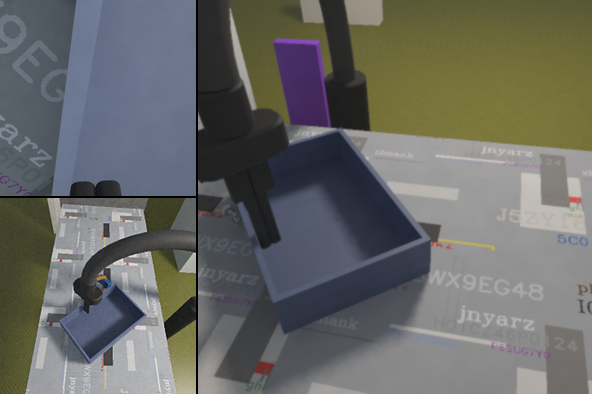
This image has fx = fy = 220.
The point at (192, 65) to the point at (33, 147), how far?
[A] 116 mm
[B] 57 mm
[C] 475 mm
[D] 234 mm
[A] 116 mm
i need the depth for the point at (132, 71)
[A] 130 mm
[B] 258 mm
[A] 130 mm
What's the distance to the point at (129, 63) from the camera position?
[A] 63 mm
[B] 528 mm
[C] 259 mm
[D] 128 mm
[D] 128 mm
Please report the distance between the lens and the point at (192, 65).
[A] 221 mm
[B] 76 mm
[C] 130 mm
[C] 130 mm
